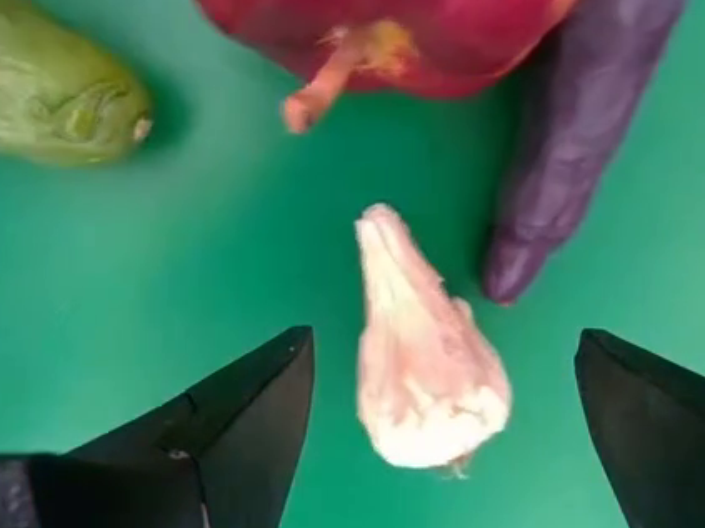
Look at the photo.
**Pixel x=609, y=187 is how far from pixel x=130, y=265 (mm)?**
139 millimeters

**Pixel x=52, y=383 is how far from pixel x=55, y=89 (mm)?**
90 millimeters

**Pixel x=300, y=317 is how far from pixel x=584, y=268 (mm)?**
87 millimeters

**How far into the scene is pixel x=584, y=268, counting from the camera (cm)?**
16.1 centimeters

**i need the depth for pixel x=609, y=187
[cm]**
15.5 centimeters

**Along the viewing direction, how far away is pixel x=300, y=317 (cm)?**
15.9 centimeters

